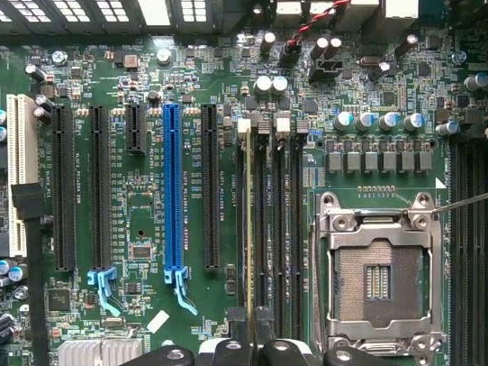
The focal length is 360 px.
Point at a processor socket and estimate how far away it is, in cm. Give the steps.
Pixel: (379, 260)
Opposite edges: (317, 279), (441, 280)
Span in pixels = √((441 - 317)² + (280 - 279)²) = 124 px
Actual span ≈ 7.3 cm
Depth = focal length × actual span / span in pixels = 360 × 7.3 / 124 = 21.2 cm
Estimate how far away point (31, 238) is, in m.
0.185
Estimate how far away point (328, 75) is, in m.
0.195
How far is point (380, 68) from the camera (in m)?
0.192
